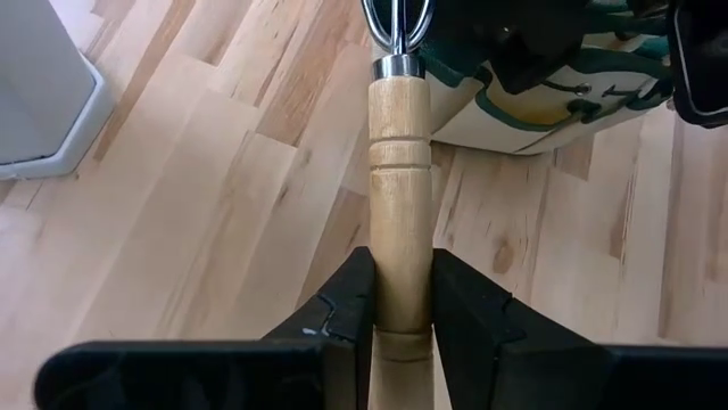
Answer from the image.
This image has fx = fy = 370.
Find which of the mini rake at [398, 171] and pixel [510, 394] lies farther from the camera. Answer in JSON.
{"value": "mini rake at [398, 171]"}
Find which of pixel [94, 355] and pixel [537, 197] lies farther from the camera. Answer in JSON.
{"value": "pixel [537, 197]"}
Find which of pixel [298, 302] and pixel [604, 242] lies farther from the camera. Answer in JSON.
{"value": "pixel [604, 242]"}
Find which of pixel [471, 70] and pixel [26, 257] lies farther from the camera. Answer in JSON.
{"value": "pixel [26, 257]"}
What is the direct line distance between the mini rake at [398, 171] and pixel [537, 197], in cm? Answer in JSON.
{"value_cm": 29.6}
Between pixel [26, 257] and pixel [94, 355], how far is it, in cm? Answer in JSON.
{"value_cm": 31.1}
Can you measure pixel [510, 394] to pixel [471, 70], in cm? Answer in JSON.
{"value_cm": 17.0}
